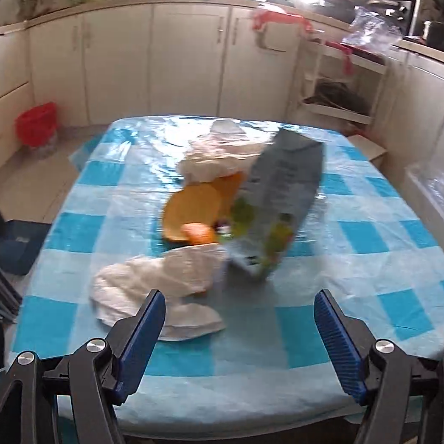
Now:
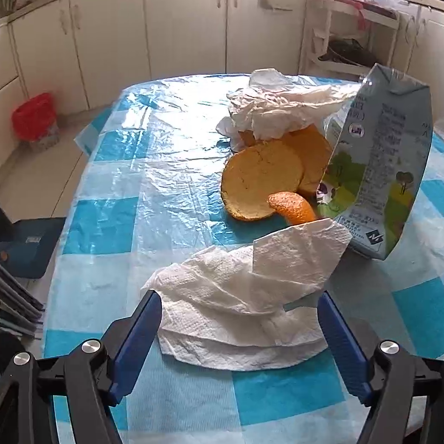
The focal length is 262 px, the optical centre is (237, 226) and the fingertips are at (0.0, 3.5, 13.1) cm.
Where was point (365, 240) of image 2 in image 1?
[244, 261]
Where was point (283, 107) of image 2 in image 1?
[214, 158]
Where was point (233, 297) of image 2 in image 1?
[146, 288]
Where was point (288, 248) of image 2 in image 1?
[183, 260]
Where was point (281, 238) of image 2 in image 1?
[179, 253]
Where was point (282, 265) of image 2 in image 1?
[177, 271]
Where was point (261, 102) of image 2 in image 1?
[200, 152]
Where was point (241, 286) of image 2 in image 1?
[152, 282]
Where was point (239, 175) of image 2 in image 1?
[176, 208]
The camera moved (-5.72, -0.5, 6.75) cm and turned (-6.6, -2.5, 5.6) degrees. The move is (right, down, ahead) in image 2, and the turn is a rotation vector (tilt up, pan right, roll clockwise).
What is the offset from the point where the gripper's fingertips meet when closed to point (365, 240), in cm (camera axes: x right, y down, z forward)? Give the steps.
Match in image 1: (244, 261)
Lens distortion: too large to triangulate
Depth ≈ 14.0 cm
Right of the camera ≈ 7.4 cm
Down from the camera ≈ 0.8 cm
From the fingertips = (right, down, depth) - fingertips = (7.4, 0.8, 14.0) - (0.0, 3.5, 13.1) = (7.4, -2.7, 0.9) cm
Between the fingers? no
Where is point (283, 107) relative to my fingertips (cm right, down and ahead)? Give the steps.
Match in image 1: (214, 158)
Lens distortion: too large to triangulate
Depth ≈ 19.8 cm
Right of the camera ≈ 3.7 cm
Down from the camera ≈ -9.8 cm
From the fingertips = (right, down, depth) - fingertips = (3.7, -9.8, 19.8) - (0.0, 3.5, 13.1) = (3.7, -13.3, 6.7) cm
Between the fingers? no
